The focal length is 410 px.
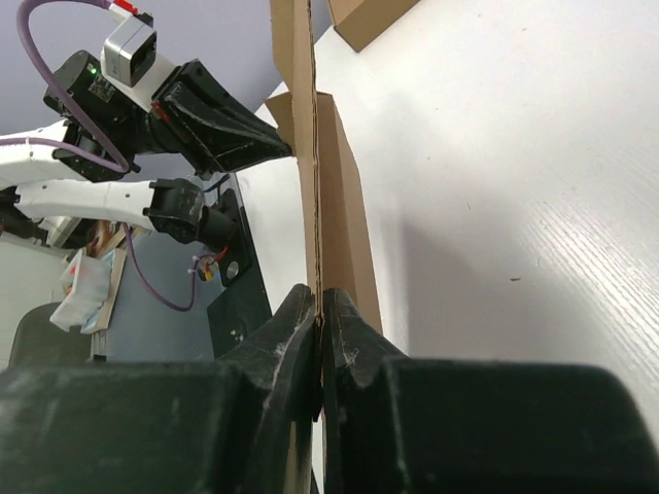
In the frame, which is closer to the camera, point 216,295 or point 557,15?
point 557,15

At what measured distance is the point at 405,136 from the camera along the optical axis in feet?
1.721

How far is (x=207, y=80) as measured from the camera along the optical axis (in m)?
0.382

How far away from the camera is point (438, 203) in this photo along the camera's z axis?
0.456m

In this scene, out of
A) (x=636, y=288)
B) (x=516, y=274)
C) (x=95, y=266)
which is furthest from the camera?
(x=95, y=266)

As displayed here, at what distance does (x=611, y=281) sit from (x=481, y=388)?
1.187 feet

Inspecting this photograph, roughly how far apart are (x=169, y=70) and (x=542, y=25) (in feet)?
1.318

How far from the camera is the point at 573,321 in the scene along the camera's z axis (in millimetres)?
330

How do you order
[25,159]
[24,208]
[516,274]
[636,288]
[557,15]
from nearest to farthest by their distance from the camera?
[636,288] < [516,274] < [557,15] < [25,159] < [24,208]

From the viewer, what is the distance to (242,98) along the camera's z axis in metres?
0.855

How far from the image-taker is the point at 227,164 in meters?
0.418

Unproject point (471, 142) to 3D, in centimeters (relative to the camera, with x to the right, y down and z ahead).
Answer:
(16.3, -11.5, 45.5)

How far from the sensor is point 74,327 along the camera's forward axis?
1.020m

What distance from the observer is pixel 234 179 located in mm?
783

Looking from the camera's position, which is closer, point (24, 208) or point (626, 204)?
point (626, 204)

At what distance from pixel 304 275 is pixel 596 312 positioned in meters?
0.346

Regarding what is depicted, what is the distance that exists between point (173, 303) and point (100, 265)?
0.326 metres

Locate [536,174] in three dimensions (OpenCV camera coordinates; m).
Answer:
(0.205, -0.068, 0.392)

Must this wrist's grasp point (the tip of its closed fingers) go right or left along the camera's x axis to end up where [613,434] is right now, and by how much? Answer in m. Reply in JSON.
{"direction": "right", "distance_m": 0.024}

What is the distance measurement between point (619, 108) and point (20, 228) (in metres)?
1.803

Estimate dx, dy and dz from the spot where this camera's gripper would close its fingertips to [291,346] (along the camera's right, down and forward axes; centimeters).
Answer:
(-0.5, 0.3, -6.3)

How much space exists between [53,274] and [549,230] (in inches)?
115.29

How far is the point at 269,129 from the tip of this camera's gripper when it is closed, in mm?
281

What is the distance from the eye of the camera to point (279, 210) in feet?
2.144

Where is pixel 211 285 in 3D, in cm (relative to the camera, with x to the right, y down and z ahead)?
(-20.3, 7.3, 71.0)

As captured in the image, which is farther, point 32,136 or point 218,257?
point 218,257

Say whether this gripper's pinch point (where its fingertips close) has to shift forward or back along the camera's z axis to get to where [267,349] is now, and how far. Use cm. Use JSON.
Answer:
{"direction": "back", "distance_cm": 6.5}
